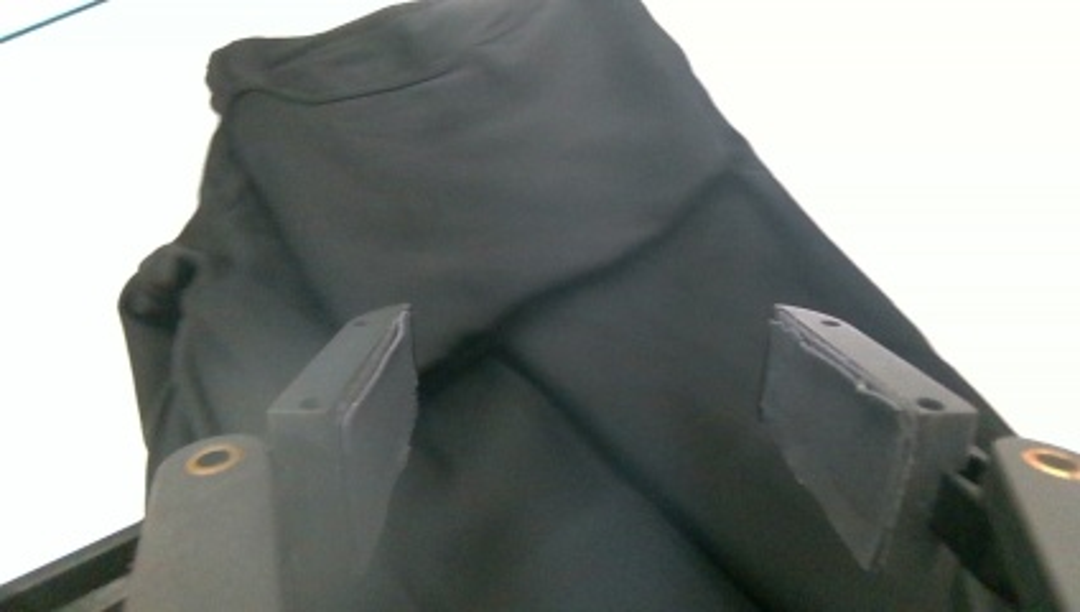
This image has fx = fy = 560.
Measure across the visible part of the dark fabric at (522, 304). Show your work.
Physical size ≈ 21.3 cm
Endpoints: (123, 304), (890, 304)
Size in pixels = 890 − 123 = 767 px
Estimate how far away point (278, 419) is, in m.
0.063
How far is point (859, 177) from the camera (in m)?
0.177
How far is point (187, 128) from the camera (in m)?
0.226
